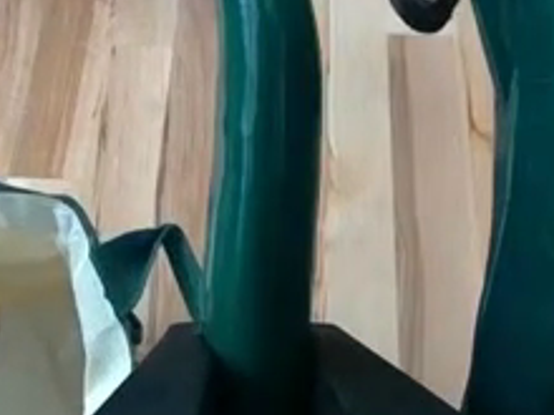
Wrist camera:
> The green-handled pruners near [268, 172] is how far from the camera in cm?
9.1cm
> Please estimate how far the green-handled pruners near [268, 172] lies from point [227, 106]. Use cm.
0.9cm
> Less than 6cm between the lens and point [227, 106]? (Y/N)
N
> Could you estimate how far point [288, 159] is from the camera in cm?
9.1cm
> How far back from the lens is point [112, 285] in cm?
28.6cm
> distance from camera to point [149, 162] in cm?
47.8cm
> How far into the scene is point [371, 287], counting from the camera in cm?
44.3cm
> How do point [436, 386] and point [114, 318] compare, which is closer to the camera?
Point [114, 318]
